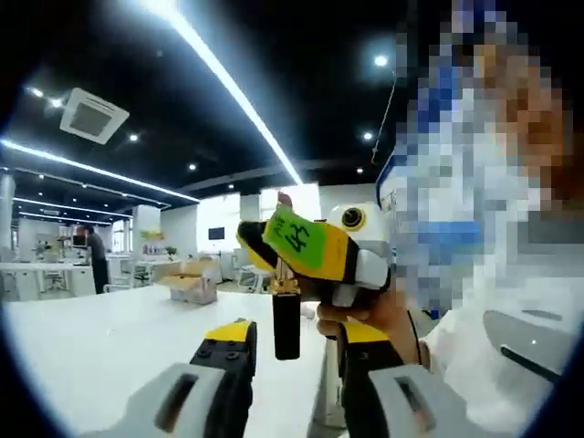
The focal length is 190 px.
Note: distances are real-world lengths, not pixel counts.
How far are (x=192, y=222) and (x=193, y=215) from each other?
8.31 inches

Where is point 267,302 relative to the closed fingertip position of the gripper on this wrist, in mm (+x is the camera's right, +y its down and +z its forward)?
(-126, 278, 701)

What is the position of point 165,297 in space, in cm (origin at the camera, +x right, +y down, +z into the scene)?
(-69.7, 35.7, 81.0)

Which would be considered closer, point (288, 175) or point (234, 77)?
point (234, 77)

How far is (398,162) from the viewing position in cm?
286.3

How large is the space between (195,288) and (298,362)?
0.614 m

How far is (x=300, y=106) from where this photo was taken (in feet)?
7.928

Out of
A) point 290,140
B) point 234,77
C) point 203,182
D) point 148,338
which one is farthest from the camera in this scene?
point 203,182

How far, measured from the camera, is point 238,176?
4532 mm

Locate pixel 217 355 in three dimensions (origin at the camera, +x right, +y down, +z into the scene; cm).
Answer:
(-3.6, 5.7, 6.9)

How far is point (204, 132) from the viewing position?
8.890 feet

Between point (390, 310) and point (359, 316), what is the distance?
1.37 inches

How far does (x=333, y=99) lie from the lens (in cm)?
224.7

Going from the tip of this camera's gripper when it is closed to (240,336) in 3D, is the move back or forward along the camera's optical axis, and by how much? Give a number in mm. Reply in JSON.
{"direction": "back", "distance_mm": 38}

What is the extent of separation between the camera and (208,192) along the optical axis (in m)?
5.386

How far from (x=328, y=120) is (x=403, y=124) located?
125.8 centimetres

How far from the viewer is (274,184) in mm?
5289

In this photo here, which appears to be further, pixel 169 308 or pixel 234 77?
pixel 234 77

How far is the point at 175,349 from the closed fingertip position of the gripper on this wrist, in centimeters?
45.7

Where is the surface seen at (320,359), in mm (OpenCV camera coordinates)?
(55, 288, 355)

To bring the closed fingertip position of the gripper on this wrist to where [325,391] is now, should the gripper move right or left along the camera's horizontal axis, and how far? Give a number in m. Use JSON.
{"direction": "right", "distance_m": 0.055}

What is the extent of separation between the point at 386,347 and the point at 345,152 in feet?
14.091

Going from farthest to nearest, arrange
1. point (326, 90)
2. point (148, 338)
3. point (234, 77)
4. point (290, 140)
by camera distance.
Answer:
point (290, 140) > point (326, 90) > point (234, 77) > point (148, 338)

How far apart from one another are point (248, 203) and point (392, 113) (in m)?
4.281

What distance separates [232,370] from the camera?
6.0 cm

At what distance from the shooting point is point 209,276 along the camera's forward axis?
2.706 feet

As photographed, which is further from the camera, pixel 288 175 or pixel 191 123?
pixel 288 175
